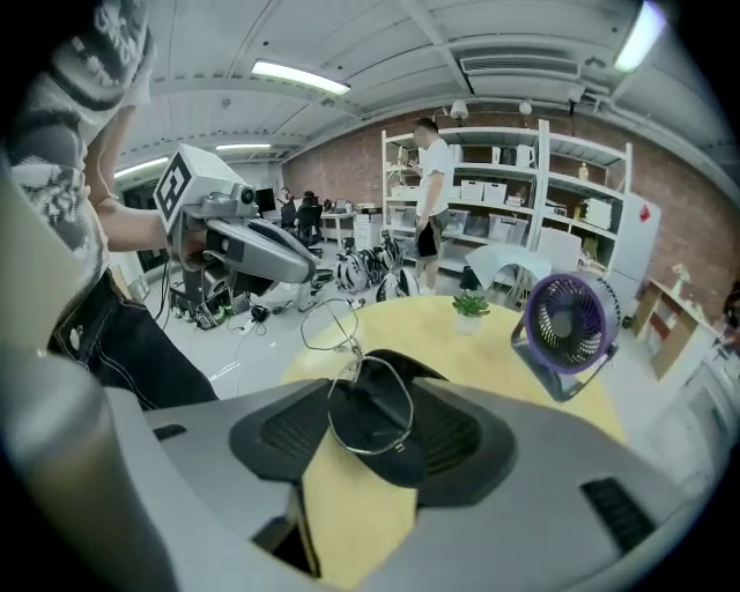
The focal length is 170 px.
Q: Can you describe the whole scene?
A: A gripper reaches over a light yellow table holding a pair of thin-framed glasses, a dark object, a small potted plant and a purple and black fan. To the left, someone holds another device with a black-and-white marker on it. Behind them, a person in a white T-shirt stands near white shelves against a brick wall, with more people and desks further back.
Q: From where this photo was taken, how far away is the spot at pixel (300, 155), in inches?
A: Roughly 154.5 inches from the viewpoint.
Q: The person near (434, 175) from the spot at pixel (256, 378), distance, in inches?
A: About 76.6 inches apart.
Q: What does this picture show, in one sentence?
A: It shows a wide-angle view from a gripper over a yellow table with glasses, a plant and a fan, in a workshop-like room with people and shelves.
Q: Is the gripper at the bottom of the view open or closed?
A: The gripper is open.
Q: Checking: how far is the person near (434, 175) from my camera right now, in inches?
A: 44.4 inches from the camera.
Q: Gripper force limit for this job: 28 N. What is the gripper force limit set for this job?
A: 28 N
